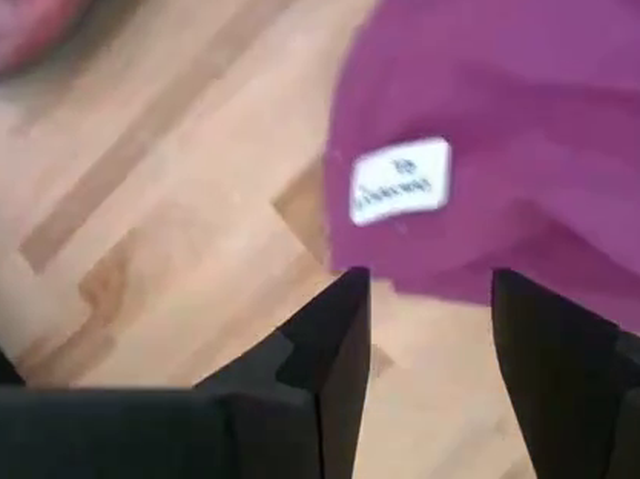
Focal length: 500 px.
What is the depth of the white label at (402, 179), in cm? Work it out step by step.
Real size ≈ 5.3 cm
Endpoints: (348, 192), (451, 169)
Apparent size = sqrt((451 - 348)^2 + (192 - 169)^2) = 106 px
Depth = focal length * real size / apparent size = 500 * 5.3 / 106 = 25.0 cm
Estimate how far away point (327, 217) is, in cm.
25.5
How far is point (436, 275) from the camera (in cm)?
24.3
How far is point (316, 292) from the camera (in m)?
0.257
